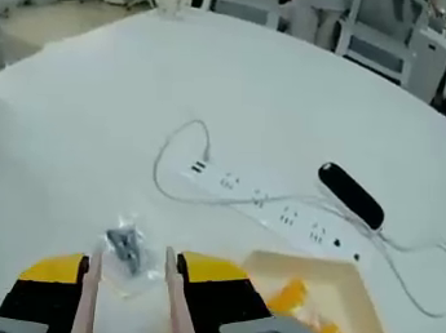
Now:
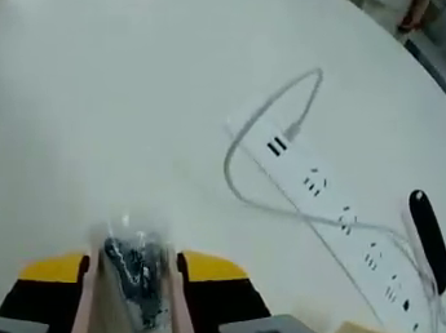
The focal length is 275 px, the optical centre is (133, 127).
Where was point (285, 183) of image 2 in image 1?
[206, 186]
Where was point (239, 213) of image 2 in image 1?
[178, 208]
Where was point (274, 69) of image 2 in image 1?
[194, 116]
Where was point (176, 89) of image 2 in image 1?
[129, 149]
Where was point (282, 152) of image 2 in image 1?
[202, 169]
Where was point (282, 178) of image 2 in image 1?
[204, 184]
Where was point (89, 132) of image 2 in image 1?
[84, 185]
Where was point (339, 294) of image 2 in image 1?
[263, 242]
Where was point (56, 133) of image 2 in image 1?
[64, 189]
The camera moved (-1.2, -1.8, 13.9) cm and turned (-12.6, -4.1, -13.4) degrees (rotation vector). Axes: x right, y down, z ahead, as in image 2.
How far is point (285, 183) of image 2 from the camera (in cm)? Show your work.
Match in image 1: (206, 186)
Lens distortion: too large to triangulate
Depth: about 17.1 cm
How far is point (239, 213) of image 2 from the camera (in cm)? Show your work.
Match in image 1: (178, 208)
Lens distortion: too large to triangulate
Depth: about 15.8 cm
